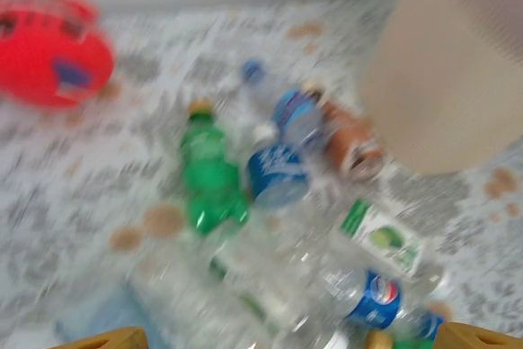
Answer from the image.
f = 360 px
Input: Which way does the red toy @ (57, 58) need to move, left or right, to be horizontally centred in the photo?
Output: right
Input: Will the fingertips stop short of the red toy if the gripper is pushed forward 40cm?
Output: No.
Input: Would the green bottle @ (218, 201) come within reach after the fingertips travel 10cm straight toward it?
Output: No.
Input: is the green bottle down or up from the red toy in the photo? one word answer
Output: down
